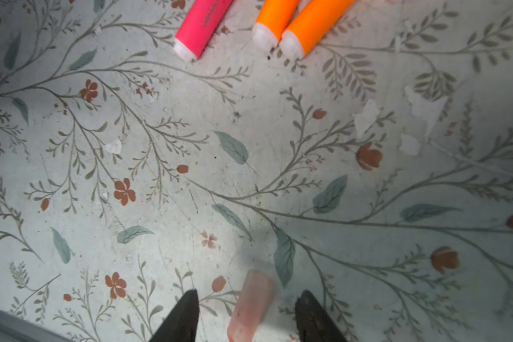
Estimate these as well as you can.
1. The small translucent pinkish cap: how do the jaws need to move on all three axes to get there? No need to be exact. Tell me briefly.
0 inches to the right, 1 inch down and 1 inch forward.
